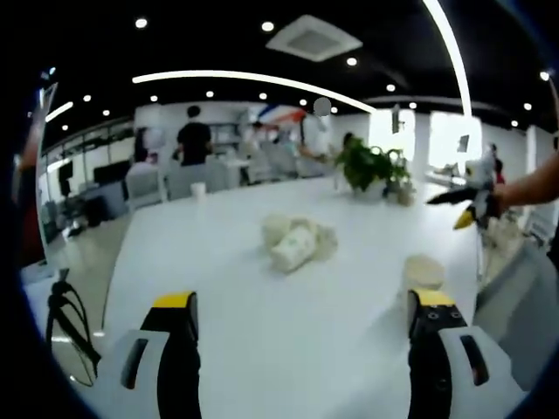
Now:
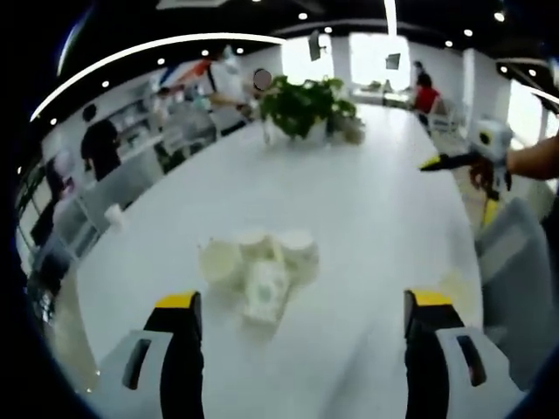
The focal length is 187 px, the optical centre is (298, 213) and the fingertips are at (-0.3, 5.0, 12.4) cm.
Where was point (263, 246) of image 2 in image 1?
[304, 222]
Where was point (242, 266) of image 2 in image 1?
[286, 231]
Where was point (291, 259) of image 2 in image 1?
[319, 234]
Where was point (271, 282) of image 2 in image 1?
[301, 239]
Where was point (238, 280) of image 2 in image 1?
[278, 239]
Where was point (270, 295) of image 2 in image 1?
[297, 244]
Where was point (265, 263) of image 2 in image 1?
[302, 230]
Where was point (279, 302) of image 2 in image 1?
[301, 256]
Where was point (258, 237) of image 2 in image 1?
[304, 218]
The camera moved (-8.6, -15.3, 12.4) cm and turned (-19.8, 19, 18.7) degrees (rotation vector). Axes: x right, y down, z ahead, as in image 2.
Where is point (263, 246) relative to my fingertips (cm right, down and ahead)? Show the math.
In image 1: (304, 222)
Lens distortion: small
Without the rotation = (304, 222) rotated by (19.8, -19, -18.7) degrees = (231, 163)
Shift in y = 163 − 246 = -83 px
Pixels from centre = 163 − 213 = -50 px
Depth = (focal length × move down − pixels from centre × move ahead) ÷ shift = (187 × (-15.3) − (-50) × 12.4) ÷ (-83) = (-2861.1 − (-620)) ÷ (-83) = -2241.1 ÷ (-83) = 27.0 cm
Right of the camera ≈ -5.2 cm
Down from the camera ≈ 4.8 cm
Offset = (right, down, depth) − fingertips = (-5.2, 4.8, 27.0) − (-0.3, 5.0, 12.4) = (-4.9, -0.2, 14.6) cm
Between the fingers? no
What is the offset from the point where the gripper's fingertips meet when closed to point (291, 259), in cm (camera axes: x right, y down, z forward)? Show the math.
In image 1: (319, 234)
Lens distortion: small
Without the rotation = (319, 234) rotated by (19.8, -19, -18.7) degrees = (251, 171)
Shift in y = 171 − 259 = -88 px
Pixels from centre = 171 − 213 = -42 px
Depth = (focal length × move down − pixels from centre × move ahead) ÷ shift = (187 × (-15.3) − (-42) × 12.4) ÷ (-88) = (-2861.1 − (-520.8)) ÷ (-88) = -2340.3 ÷ (-88) = 26.6 cm
Right of the camera ≈ -1.1 cm
Down from the camera ≈ 6.7 cm
Offset = (right, down, depth) − fingertips = (-1.1, 6.7, 26.6) − (-0.3, 5.0, 12.4) = (-0.8, 1.7, 14.2) cm
Between the fingers? no
